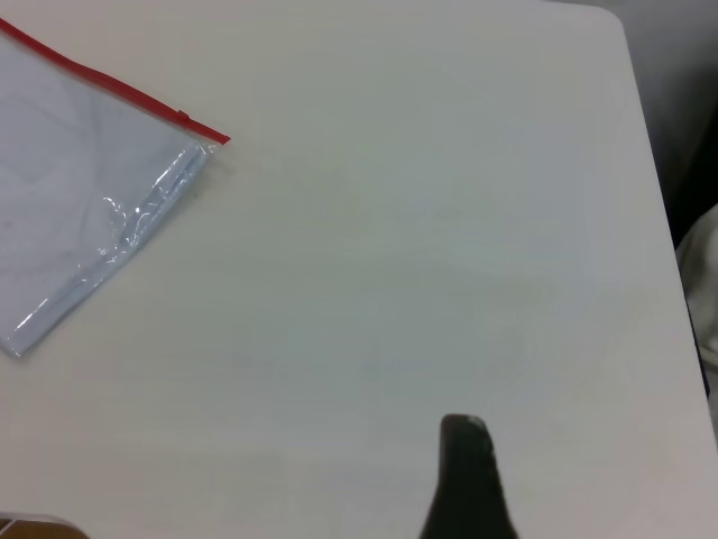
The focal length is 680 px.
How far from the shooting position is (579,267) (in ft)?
1.829

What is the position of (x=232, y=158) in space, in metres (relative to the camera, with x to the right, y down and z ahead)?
(-0.104, -0.101, 0.591)

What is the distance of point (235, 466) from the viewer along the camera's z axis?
0.459 meters

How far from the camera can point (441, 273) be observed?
54.6 centimetres

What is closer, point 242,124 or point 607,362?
point 607,362

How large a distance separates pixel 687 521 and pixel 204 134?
0.477 meters

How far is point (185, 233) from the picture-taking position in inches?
21.61

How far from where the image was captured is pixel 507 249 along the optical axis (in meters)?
0.561

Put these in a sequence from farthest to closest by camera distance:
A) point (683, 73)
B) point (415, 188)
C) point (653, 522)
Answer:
point (683, 73), point (415, 188), point (653, 522)

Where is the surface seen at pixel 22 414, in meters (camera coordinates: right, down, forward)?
(-0.224, 0.095, 0.468)

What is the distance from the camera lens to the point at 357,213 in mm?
569

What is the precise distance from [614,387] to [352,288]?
208mm

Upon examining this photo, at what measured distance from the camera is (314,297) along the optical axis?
1.730 feet

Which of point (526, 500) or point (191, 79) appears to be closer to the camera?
point (526, 500)

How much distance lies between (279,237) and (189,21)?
0.270 meters

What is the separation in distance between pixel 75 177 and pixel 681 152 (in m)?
0.863

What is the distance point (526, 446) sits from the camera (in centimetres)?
47.9

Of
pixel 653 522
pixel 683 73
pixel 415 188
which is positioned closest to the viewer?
pixel 653 522

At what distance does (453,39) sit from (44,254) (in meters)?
0.430

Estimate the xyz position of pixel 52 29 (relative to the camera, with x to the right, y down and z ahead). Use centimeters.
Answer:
(-28.7, -23.4, 65.7)

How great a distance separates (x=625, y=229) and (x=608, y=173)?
0.196 feet

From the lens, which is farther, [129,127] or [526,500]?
[129,127]

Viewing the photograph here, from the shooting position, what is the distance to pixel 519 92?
652 mm
